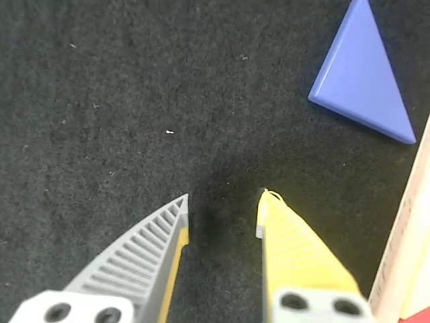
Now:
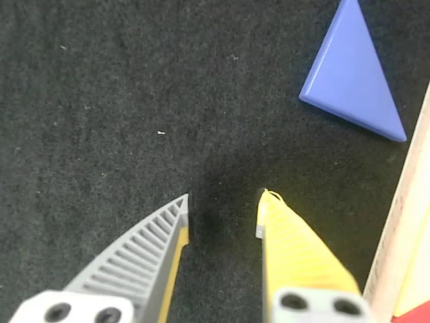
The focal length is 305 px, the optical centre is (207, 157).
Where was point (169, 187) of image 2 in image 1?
[177, 186]
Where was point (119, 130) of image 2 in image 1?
[128, 129]
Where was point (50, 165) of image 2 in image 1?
[58, 163]
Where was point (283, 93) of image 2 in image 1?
[292, 93]
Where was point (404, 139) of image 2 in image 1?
[413, 141]
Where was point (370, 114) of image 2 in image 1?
[379, 115]
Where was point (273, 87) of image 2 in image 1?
[282, 88]
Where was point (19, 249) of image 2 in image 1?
[26, 247]
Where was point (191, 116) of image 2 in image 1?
[199, 115]
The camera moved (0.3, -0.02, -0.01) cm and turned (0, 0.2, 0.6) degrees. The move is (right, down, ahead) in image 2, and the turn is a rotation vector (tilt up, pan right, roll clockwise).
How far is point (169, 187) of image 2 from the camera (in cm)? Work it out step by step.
Same point in image 1: (177, 186)
Lens distortion: small
With the camera's turn undone = (177, 186) rotated by (0, -0.2, -0.6) degrees = (176, 186)
Disparity in x = 176 - 169 = 7 px, too small to triangulate
Depth ~ 13.5 cm
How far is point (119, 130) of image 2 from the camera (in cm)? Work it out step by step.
Same point in image 1: (128, 129)
Lens distortion: small
With the camera's turn undone = (128, 129) rotated by (0, -0.2, -0.6) degrees = (127, 130)
Disparity in x = 127 - 119 = 8 px, too small to triangulate
Depth ~ 13.4 cm
